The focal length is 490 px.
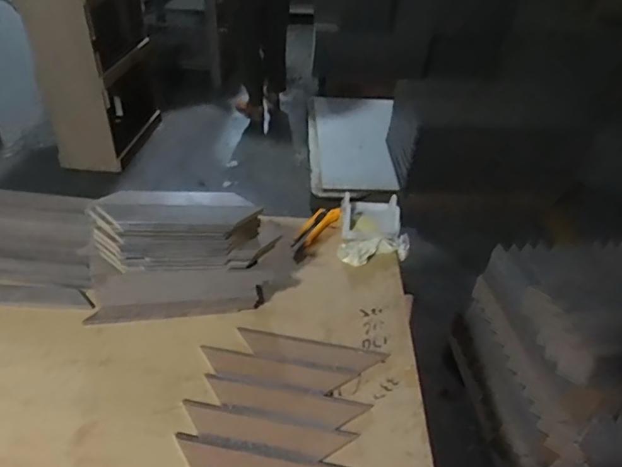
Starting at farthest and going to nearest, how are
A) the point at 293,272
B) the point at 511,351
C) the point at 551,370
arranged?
1. the point at 511,351
2. the point at 551,370
3. the point at 293,272

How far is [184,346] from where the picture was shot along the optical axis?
71.3 cm

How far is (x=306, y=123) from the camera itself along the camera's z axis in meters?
2.834

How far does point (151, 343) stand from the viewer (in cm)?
71.7

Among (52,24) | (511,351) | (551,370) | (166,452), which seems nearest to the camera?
(166,452)

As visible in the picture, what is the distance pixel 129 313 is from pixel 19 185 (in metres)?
1.990

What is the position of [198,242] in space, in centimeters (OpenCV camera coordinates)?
(-15.5, 1.3, 67.7)

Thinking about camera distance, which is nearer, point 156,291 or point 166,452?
point 166,452

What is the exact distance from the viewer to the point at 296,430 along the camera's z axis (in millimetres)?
607

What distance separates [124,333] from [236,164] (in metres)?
1.908

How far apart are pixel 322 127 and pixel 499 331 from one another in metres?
1.600

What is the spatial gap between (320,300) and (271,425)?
0.249 meters

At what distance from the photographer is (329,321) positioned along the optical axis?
775 mm

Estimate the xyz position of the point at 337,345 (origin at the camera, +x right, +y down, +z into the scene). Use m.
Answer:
(0.040, 0.167, 0.733)

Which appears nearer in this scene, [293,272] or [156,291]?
[156,291]

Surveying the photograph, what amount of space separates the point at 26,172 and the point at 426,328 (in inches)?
78.21

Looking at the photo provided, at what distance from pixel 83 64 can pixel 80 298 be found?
1682 millimetres

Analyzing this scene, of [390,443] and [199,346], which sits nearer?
[390,443]

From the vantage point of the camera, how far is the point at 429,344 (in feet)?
5.388

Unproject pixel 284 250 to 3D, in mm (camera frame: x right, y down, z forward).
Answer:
(-48, 30, 876)

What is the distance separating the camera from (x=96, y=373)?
670 millimetres

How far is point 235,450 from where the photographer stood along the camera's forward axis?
58.7 centimetres

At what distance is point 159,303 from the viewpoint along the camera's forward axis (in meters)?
0.734
